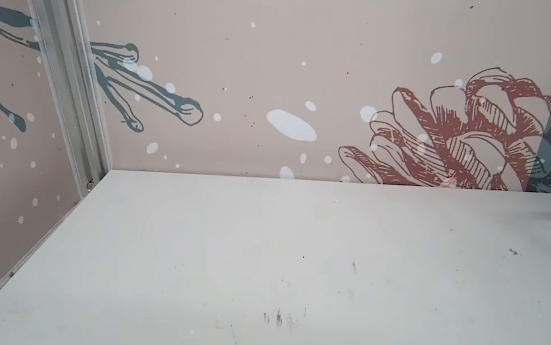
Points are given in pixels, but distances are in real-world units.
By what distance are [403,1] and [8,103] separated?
1.390ft

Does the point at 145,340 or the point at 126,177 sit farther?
the point at 126,177

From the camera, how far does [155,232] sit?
36.2cm

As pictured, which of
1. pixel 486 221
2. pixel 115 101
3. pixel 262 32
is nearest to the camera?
pixel 486 221

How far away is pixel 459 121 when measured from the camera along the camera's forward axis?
18.88 inches

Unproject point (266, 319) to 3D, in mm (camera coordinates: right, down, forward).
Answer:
(-7, 103, 273)

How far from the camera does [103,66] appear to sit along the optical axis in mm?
471

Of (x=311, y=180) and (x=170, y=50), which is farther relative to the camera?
(x=311, y=180)

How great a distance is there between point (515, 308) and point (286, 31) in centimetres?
33.2

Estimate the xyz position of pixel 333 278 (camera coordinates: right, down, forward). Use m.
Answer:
(0.046, 0.083, 0.317)

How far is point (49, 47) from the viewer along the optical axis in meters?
0.429

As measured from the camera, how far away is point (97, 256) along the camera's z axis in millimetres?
325

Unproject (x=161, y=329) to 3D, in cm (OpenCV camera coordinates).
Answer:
(-8.4, 10.7, 25.8)

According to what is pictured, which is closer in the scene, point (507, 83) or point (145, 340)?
point (145, 340)

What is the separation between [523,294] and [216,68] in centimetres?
36.9

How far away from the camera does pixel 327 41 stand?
1.495 feet

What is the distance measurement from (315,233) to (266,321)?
0.395ft

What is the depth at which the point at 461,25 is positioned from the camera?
44.6 cm

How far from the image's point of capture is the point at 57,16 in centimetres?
42.3

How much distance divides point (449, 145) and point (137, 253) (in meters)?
0.377

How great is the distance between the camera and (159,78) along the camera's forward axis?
47.5 centimetres

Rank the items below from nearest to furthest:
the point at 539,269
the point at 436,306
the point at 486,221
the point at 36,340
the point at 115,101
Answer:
the point at 36,340 < the point at 436,306 < the point at 539,269 < the point at 486,221 < the point at 115,101

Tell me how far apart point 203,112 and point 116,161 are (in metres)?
0.146
